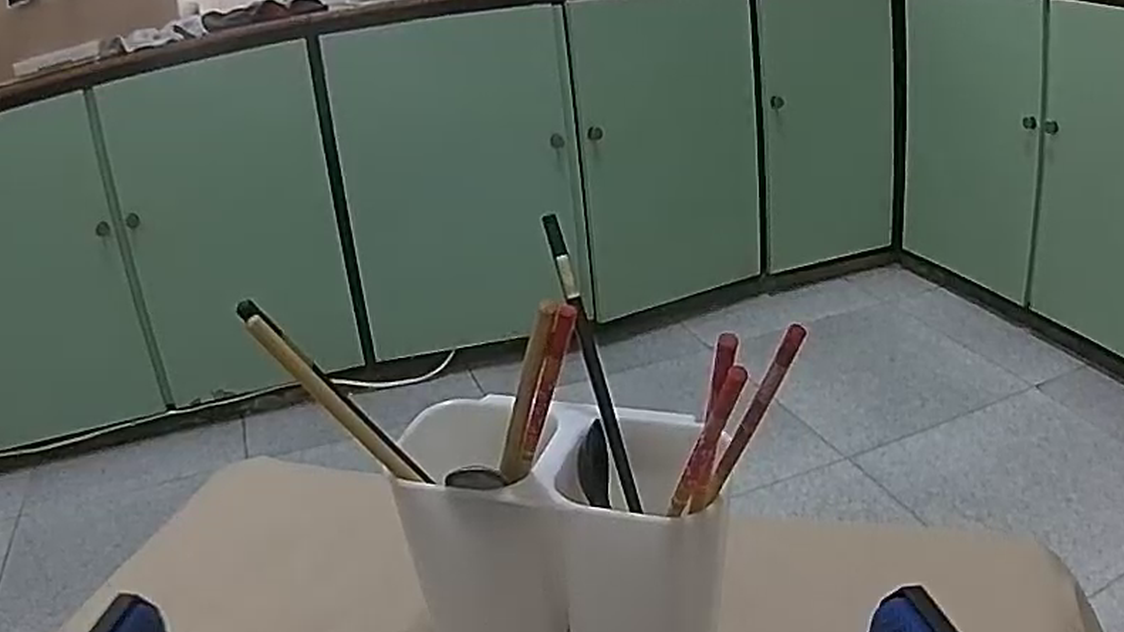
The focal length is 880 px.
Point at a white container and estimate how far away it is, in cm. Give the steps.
Position in the image: (640, 575)
Edges: (565, 564), (724, 546)
Span in pixels = √((724 − 565)² + (564 − 546)²) = 160 px
Actual span ≈ 6.8 cm
Depth = focal length × actual span ÷ span in pixels = 880 × 6.8 ÷ 160 = 37.4 cm
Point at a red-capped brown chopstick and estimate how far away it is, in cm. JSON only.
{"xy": [711, 493], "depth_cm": 32.1}
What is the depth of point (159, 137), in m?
1.508
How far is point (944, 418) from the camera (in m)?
1.480
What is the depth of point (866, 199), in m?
2.054
